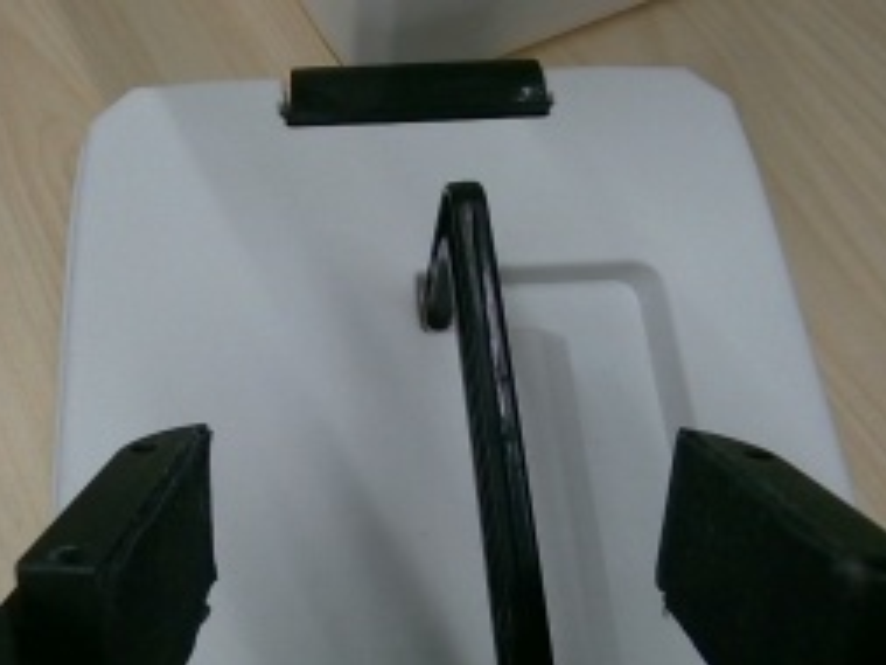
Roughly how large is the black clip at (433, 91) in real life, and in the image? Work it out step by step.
Actual size ~ 6.8 cm
Endpoints: (284, 98), (543, 87)
Size in pixels = sqrt((543 - 284)**2 + (98 - 87)**2) = 259 px
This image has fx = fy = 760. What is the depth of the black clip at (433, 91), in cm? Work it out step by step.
Depth = focal length * actual size / size in pixels = 760 * 6.8 / 259 = 20.0 cm
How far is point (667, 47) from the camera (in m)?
0.244
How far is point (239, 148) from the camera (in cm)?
19.1
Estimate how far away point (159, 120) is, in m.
0.194
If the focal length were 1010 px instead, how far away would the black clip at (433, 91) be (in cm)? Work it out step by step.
Depth = focal length * actual size / size in pixels = 1010 * 6.8 / 259 = 26.5 cm
